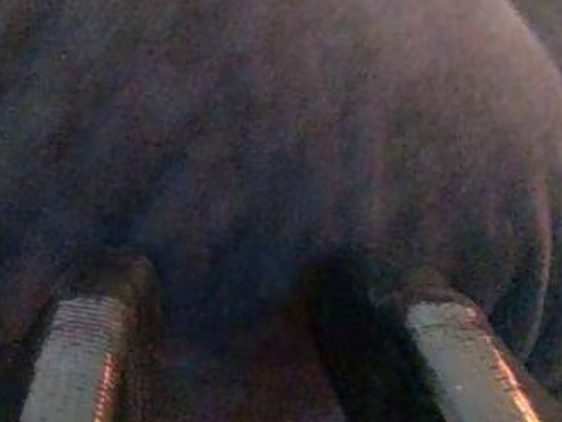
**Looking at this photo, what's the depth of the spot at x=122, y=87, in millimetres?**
97 millimetres

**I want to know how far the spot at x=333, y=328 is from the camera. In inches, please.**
4.0 inches

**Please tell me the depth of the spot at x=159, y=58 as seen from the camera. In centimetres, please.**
9.8 centimetres

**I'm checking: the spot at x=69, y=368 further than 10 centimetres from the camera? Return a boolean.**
false

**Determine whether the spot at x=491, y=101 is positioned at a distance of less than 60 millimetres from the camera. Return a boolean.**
false

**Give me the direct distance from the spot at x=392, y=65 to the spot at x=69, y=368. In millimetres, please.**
71 millimetres

